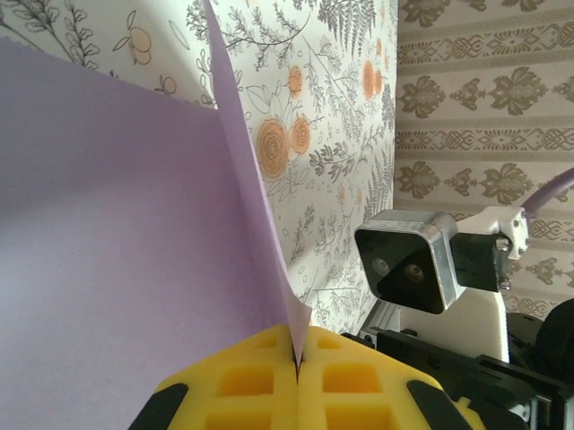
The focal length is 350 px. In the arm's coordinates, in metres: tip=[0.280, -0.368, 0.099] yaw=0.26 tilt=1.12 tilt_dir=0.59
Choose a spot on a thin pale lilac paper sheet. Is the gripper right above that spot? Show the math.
Thin pale lilac paper sheet: at (132, 210)
Going straight down, the gripper lands at: (108, 295)
Error right in the image ~ 0.014 m
Error up in the image ~ 0.030 m
Image right, in the arm's axes = (cos(yaw), sin(yaw)) = (cos(0.26), sin(0.26)) = (0.966, 0.257)
Image up, in the arm's axes = (-sin(yaw), cos(yaw)) = (-0.257, 0.966)
Move = error right * image right + error up * image up = 0.014 * (0.966, 0.257) + 0.030 * (-0.257, 0.966) = (0.006, 0.033) m
New position = tip + move = (0.280, -0.368) + (0.006, 0.033) = (0.286, -0.335) m
Length of the move = sqrt(0.006**2 + 0.033**2) = 0.034 m
Lined up (within 0.02 m)? 0.034 >= 0.02, so no
